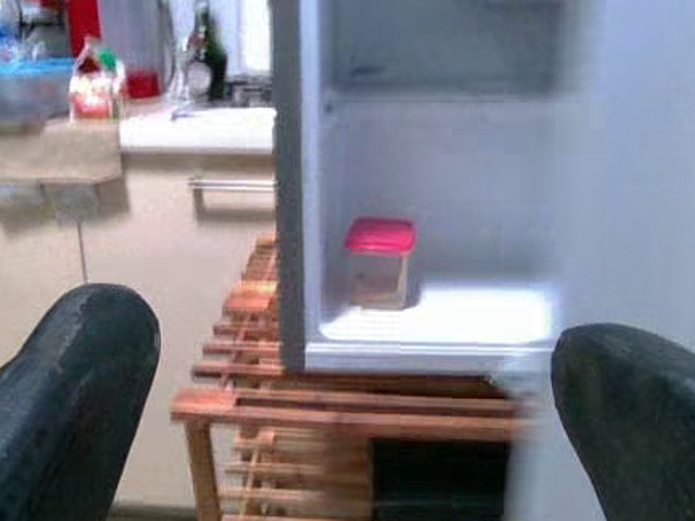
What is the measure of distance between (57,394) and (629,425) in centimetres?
6.9

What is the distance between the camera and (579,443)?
0.099m

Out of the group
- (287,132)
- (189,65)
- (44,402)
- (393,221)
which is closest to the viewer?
(44,402)

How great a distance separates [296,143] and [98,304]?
0.434 meters

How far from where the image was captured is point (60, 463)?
6.4cm

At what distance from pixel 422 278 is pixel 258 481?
32.1cm

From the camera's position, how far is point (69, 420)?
0.066 metres

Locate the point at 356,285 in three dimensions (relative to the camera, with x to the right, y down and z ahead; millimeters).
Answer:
(7, 24, 613)

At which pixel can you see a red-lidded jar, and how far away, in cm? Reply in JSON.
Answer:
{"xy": [378, 261], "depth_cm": 60.2}

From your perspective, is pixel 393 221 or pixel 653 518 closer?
pixel 653 518

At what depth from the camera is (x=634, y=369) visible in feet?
0.279

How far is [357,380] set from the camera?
0.577m

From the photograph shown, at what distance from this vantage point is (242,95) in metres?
1.073

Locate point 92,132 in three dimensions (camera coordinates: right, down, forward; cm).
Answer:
(-36.1, -18.1, 90.7)

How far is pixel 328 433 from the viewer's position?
1.703 feet

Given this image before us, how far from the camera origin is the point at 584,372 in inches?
3.82

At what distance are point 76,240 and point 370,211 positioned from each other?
1.678ft

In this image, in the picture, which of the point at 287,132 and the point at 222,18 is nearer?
the point at 287,132

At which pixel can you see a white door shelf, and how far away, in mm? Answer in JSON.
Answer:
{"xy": [435, 322], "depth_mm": 600}
